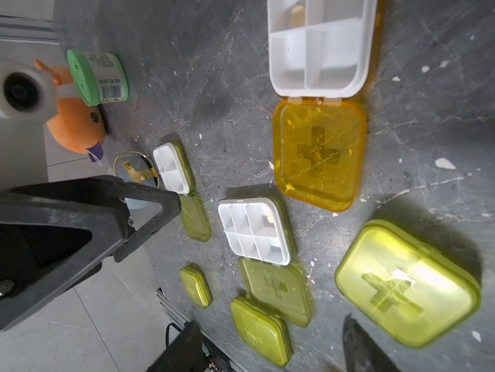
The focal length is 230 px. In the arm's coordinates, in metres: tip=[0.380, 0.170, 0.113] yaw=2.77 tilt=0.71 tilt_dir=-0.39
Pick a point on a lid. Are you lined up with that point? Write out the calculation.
Lid: pixel (417, 295)
Where the gripper would land if lowered straight down: (362, 236)
Offset right in the image ~ 0.040 m
Offset up in the image ~ -0.024 m
Image right, in the arm's axes = (cos(yaw), sin(yaw)) = (cos(2.77), sin(2.77)) = (-0.932, 0.363)
Image up, in the arm's axes = (-sin(yaw), cos(yaw)) = (-0.363, -0.932)
Move = offset right * image right + offset up * image up = 0.040 * (-0.932, 0.363) + (-0.024) * (-0.363, -0.932) = (-0.029, 0.037) m
Goal = tip + move = (0.380, 0.170) + (-0.029, 0.037) = (0.351, 0.207) m
Length of the move = sqrt((-0.029)**2 + 0.037**2) = 0.047 m
Lined up (within 0.02 m)? 0.047 >= 0.02, so no
